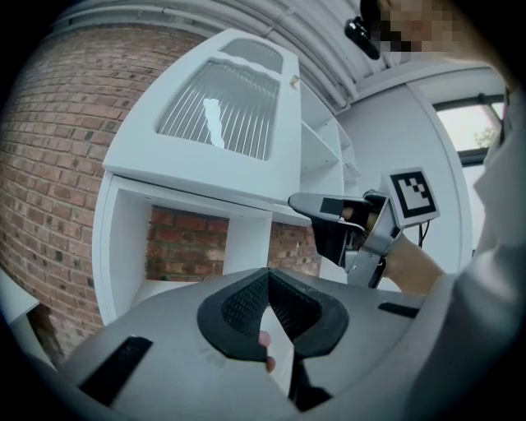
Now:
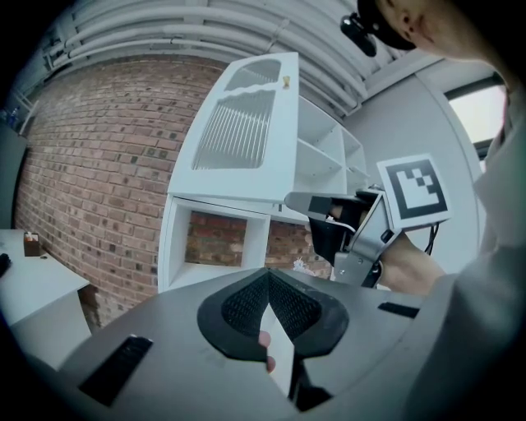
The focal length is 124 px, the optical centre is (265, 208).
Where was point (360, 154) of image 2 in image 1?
[350, 150]
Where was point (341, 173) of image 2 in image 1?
[338, 168]
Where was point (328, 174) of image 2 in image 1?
[323, 168]
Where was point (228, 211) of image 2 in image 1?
[207, 205]
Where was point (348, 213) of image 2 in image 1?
moved
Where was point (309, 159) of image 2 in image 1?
[307, 148]
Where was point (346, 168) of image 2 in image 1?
[342, 164]
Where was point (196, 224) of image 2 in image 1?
[160, 224]
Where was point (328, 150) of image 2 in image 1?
[322, 143]
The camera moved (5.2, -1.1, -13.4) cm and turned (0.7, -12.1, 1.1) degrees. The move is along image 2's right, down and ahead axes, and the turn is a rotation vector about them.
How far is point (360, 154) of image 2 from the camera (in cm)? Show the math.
Match in image 1: (350, 150)
Lens distortion: too large to triangulate
Depth ≈ 73.3 cm
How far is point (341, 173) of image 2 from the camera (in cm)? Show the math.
Match in image 1: (338, 168)
Lens distortion: too large to triangulate
Depth ≈ 58.0 cm
